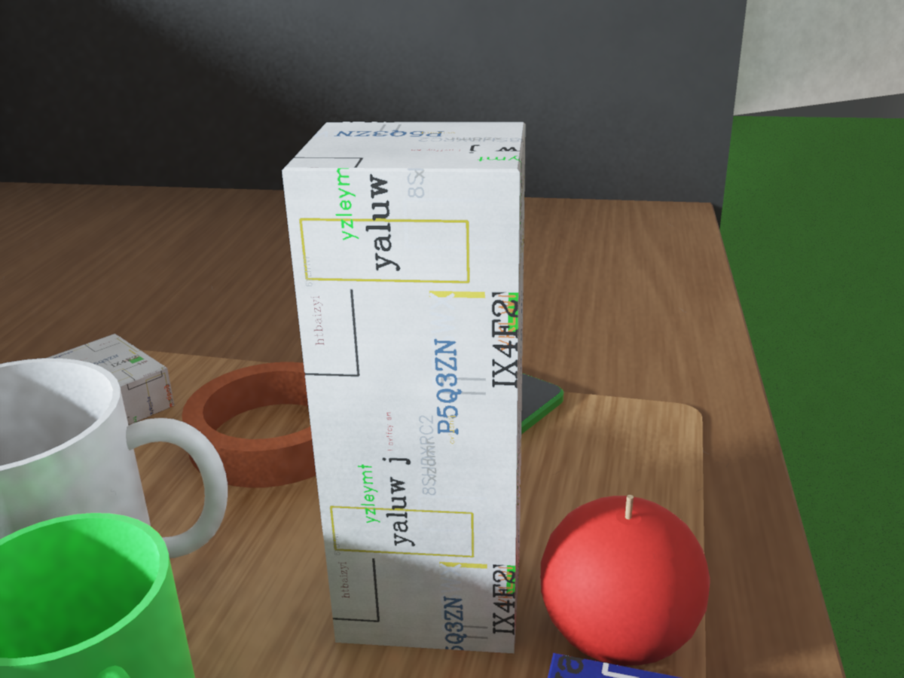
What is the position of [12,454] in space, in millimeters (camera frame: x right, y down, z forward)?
(-203, 53, 415)

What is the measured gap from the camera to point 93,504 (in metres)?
0.356

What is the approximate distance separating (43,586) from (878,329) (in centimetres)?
246.1

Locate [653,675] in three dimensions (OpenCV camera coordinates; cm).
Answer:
(7.5, 12.5, 33.4)

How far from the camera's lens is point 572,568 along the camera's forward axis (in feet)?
1.156

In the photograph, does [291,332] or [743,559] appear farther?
[291,332]

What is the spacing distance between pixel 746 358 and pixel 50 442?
0.434 meters

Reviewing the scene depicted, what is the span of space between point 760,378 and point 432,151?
363mm

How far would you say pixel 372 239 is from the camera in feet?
0.986

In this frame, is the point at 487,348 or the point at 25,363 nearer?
the point at 487,348

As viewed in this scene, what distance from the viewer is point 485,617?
1.223ft

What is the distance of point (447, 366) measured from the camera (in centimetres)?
32.0

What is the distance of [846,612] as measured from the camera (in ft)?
4.938

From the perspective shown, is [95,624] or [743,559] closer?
[95,624]

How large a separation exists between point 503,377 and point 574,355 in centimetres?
31.0

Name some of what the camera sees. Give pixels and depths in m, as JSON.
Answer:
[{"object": "box", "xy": [414, 373], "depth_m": 0.323}]

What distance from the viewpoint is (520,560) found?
1.422ft

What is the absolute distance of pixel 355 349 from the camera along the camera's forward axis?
1.052ft
